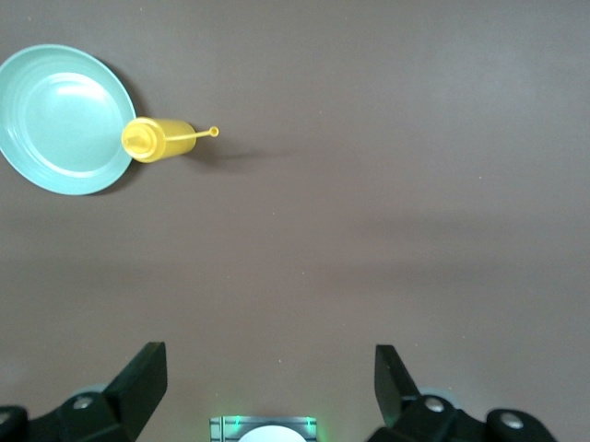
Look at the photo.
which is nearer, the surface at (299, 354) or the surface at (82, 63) surface at (82, 63)
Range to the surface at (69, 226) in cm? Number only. 55.0
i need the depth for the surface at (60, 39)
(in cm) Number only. 48.2
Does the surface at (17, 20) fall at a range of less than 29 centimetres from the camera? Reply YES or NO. NO
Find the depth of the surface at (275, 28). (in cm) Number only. 48.5
